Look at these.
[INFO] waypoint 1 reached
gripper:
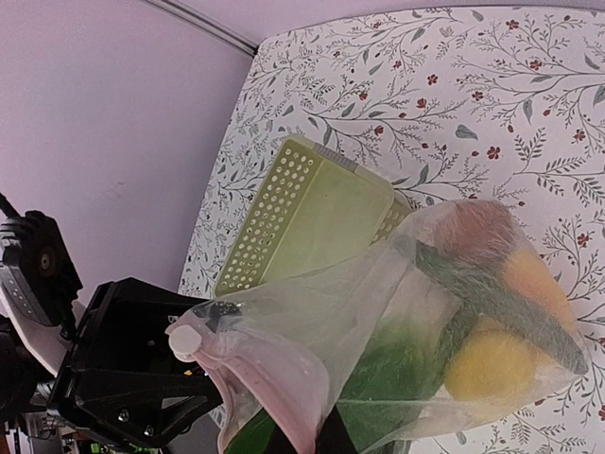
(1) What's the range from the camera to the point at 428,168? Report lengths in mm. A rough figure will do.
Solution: 380 mm
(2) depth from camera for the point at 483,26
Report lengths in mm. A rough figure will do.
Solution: 341 mm
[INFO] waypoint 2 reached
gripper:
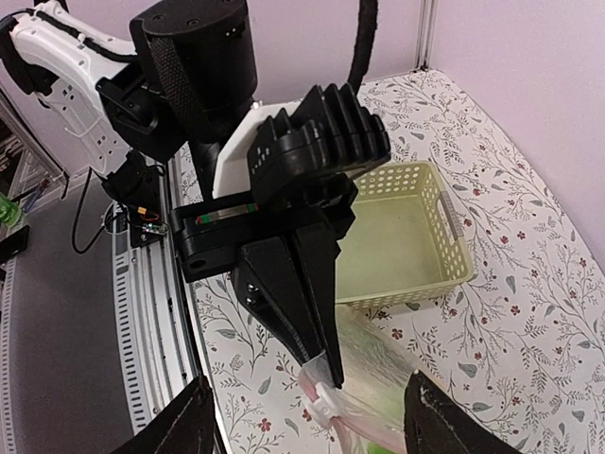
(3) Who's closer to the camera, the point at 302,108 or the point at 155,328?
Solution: the point at 302,108
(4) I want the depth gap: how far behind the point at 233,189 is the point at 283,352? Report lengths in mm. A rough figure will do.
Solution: 290 mm
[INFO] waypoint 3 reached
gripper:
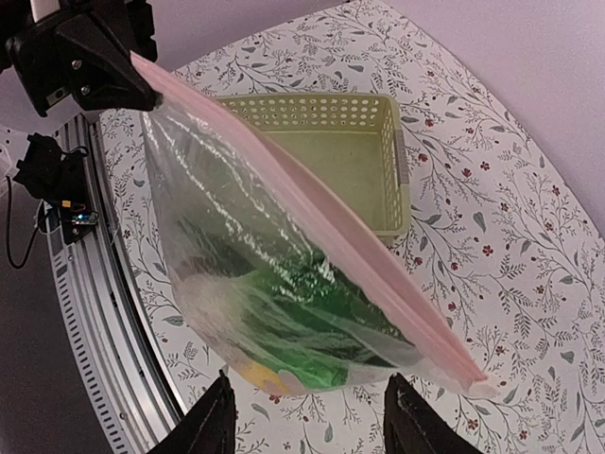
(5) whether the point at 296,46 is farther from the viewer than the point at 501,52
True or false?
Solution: true
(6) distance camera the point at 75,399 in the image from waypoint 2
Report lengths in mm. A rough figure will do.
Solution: 408 mm
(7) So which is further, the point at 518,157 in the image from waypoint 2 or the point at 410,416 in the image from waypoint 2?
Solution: the point at 518,157 in the image from waypoint 2
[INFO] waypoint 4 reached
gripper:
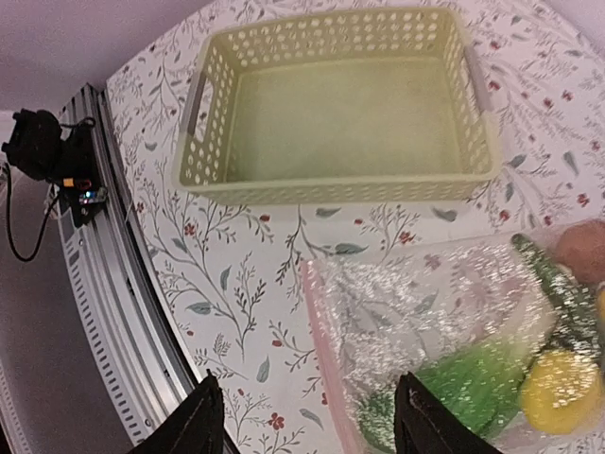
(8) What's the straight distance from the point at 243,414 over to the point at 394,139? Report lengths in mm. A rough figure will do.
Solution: 339 mm
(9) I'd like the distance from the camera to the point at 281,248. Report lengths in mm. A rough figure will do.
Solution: 335 mm
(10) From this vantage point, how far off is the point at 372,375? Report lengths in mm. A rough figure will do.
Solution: 283 mm
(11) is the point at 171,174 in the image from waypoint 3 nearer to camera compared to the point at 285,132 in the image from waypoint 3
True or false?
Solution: true
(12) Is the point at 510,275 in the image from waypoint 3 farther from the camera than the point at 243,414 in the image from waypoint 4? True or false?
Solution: true
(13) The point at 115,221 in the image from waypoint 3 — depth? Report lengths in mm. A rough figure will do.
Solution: 469 mm
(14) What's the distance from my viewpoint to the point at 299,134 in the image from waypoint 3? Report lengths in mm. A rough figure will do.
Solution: 496 mm
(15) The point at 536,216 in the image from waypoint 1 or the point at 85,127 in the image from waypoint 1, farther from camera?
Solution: the point at 85,127 in the image from waypoint 1
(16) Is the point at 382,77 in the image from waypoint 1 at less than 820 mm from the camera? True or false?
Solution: true
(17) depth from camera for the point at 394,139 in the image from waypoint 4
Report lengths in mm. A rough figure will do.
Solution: 333 mm
